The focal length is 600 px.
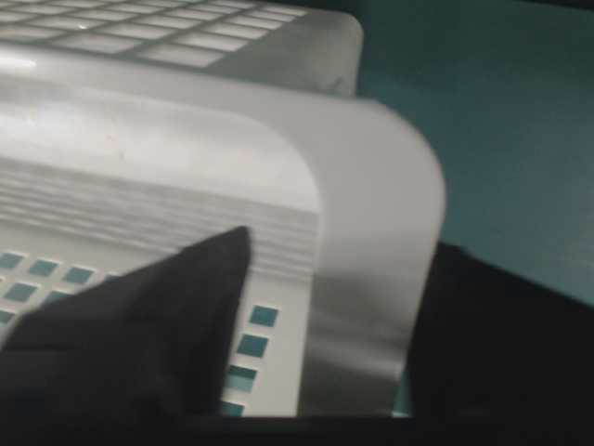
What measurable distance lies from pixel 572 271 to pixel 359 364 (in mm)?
149

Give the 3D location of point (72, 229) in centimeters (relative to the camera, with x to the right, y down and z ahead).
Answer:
(-9.1, -0.1, 24.8)

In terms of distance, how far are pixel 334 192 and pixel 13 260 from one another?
0.19 meters

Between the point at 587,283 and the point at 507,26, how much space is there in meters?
0.10

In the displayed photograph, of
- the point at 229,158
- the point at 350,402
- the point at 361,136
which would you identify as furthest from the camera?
the point at 229,158

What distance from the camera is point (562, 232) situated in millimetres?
209

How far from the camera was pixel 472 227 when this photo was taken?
215 millimetres

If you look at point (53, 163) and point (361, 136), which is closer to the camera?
point (361, 136)

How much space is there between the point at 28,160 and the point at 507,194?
0.18 meters

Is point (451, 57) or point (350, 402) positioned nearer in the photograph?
point (350, 402)

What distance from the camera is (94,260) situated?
24.2 cm

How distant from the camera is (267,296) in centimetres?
23.3

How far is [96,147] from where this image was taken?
0.733 feet

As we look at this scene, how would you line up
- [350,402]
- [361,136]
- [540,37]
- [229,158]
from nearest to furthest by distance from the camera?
1. [361,136]
2. [350,402]
3. [540,37]
4. [229,158]

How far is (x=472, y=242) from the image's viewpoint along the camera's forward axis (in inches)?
8.61

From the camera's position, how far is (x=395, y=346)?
108mm

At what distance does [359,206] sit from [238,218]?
5.46 inches

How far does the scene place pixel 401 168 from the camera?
8.8 cm

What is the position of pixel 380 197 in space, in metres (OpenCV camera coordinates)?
(0.013, -0.005, 0.091)

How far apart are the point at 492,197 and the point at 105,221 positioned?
0.15 metres

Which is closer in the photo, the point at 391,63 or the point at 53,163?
the point at 391,63

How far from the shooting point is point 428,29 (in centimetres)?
18.3

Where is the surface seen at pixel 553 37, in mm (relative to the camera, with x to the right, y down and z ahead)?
(76, -57, 177)
